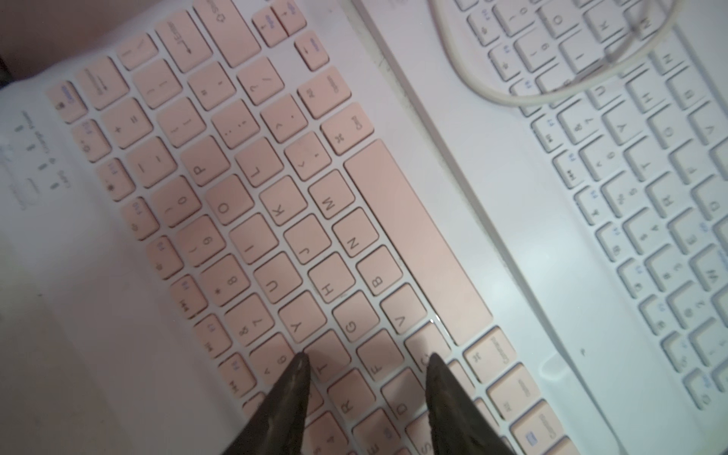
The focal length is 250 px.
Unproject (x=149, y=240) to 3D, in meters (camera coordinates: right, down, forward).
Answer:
(-0.080, 0.006, 0.095)

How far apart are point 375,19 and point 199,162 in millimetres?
88

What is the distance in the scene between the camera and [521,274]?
10.1 cm

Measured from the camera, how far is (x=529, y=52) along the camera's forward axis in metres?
0.105

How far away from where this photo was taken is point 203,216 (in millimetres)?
96

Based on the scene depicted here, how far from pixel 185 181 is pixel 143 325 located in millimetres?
52

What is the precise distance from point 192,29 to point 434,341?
0.148 meters

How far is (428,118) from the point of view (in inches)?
4.04

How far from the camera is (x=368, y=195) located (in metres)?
0.099

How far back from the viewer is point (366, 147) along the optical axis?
10.0cm

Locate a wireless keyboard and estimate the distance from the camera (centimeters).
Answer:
(276, 197), 9.7 centimeters

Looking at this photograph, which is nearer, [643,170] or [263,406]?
[263,406]

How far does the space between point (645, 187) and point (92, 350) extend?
0.224 metres

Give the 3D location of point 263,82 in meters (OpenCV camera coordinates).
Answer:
(-0.040, -0.052, 0.099)

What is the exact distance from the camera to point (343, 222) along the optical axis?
0.098 m

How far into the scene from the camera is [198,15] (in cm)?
10.0

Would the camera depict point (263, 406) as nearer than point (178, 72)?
Yes

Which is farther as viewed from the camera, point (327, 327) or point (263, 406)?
point (327, 327)
